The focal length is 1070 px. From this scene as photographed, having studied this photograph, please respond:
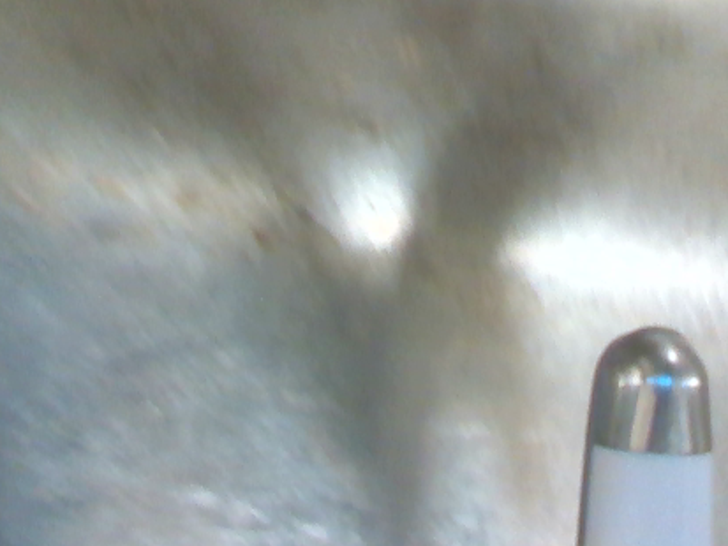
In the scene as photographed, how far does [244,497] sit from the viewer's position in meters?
0.151

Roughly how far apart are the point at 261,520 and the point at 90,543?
0.024 m

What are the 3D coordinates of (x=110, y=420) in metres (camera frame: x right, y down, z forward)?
(-0.035, 0.020, 0.146)

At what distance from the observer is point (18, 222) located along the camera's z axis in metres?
0.142

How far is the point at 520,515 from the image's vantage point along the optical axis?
0.523ft

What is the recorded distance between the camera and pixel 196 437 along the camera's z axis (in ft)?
0.489

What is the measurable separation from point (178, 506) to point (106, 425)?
1.5 centimetres

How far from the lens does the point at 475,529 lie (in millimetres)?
158

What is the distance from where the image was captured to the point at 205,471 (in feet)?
0.491

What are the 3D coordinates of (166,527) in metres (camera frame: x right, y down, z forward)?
(-0.028, 0.036, 0.149)

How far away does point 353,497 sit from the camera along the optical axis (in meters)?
0.154

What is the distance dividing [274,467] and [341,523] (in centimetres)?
1.3

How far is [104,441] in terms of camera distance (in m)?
0.147

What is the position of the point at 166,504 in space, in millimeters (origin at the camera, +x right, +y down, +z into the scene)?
(-28, 32, 149)

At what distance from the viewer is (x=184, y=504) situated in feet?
0.490
